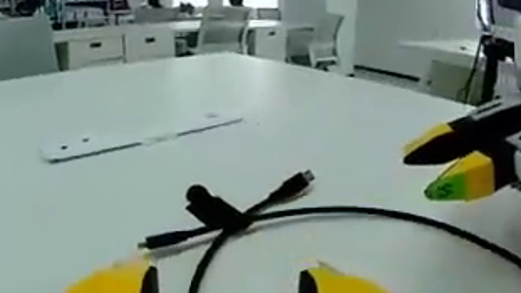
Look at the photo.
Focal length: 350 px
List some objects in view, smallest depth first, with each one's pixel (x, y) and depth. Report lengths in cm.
white drawer cabinet: [108, 49]; 231.7 cm
white drawer cabinet: [143, 42]; 247.1 cm
white office chair: [223, 29]; 276.9 cm
white desk: [181, 27]; 284.7 cm
white drawer cabinet: [270, 44]; 320.8 cm
white office chair: [320, 52]; 360.1 cm

